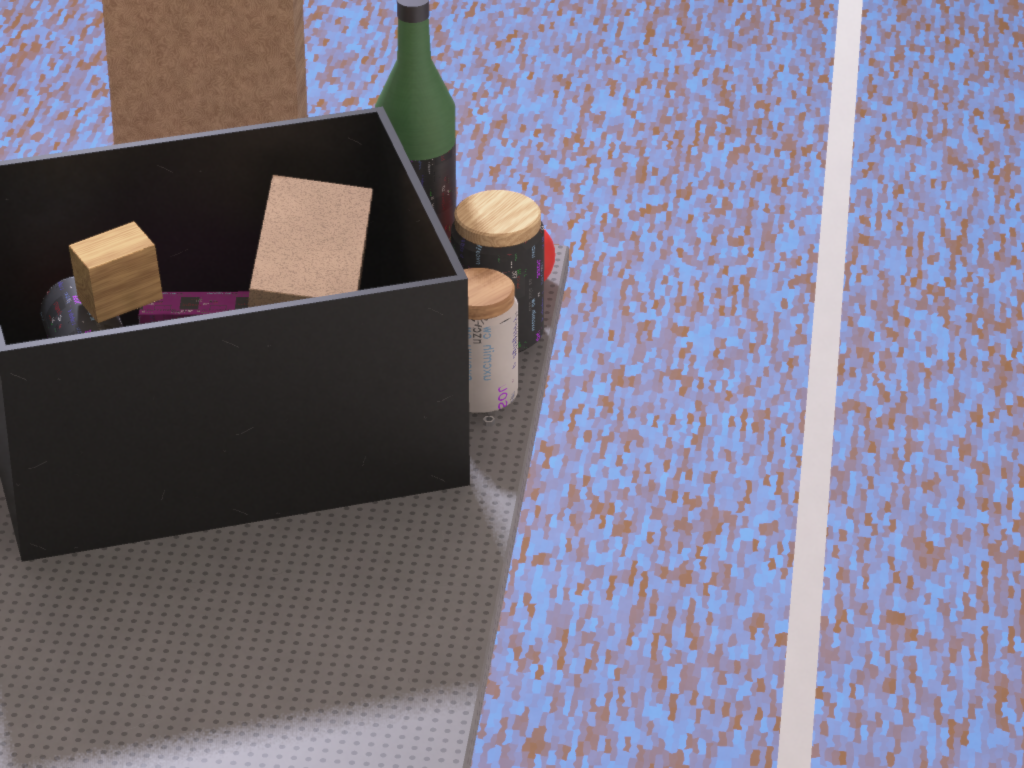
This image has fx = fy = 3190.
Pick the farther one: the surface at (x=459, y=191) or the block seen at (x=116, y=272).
the surface at (x=459, y=191)
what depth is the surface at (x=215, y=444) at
~2.73 m
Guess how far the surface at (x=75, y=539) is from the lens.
~2.75 m
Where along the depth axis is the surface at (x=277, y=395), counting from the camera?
~2.72 m
